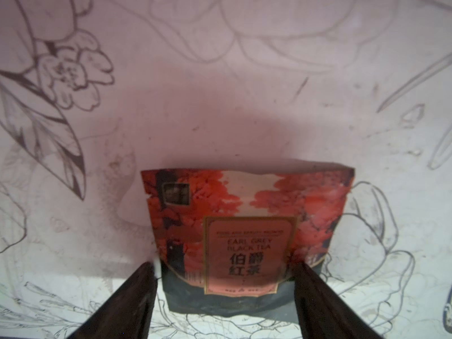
### How far does the Earl Grey sachet seen at column 246, row 235 sit from the gripper fingertips, in inches?
1.2 inches

